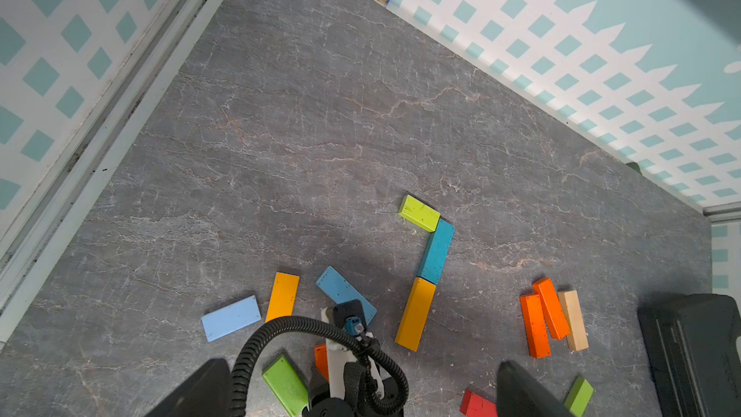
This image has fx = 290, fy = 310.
finger-to-red block located at column 480, row 410 gap: 0.415m.
